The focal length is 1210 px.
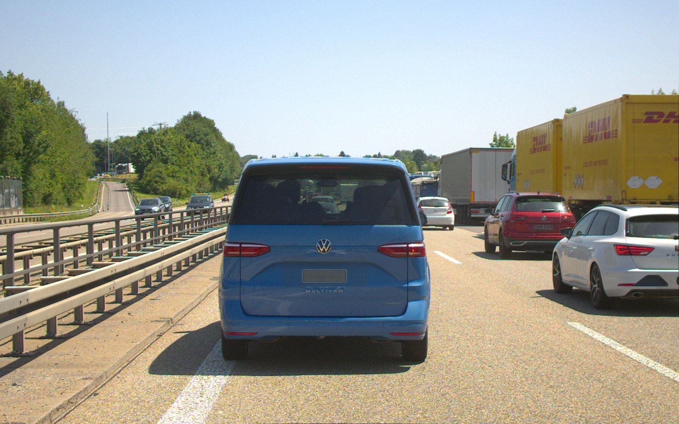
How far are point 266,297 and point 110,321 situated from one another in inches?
163

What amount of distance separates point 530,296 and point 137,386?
381 inches

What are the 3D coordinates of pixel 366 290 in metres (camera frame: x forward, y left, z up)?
(10.30, -0.25, -0.70)

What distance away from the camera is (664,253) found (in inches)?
610

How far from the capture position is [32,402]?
27.7ft

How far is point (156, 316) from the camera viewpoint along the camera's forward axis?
1455 cm

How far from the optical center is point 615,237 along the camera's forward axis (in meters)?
16.5

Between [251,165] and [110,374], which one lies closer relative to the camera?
[110,374]

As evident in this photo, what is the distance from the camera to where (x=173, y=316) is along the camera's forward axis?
574 inches

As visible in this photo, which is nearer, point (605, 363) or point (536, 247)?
point (605, 363)

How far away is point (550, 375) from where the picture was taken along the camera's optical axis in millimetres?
10382

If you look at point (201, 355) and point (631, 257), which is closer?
point (201, 355)

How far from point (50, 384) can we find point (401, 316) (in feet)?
9.76

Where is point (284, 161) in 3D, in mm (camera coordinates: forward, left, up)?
(10759, 466, 409)

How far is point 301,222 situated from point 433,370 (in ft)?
5.74

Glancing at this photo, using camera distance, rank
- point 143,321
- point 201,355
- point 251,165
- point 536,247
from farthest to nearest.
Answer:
point 536,247, point 143,321, point 201,355, point 251,165

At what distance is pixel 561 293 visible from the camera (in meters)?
19.0

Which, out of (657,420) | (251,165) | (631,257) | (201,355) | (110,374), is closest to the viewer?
(657,420)

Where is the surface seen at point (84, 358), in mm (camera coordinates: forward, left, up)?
(10769, 2245, -1329)

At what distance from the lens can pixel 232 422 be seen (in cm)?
816

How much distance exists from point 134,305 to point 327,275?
20.0 ft

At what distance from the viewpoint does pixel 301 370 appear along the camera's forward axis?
35.1 ft

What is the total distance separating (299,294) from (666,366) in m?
3.47
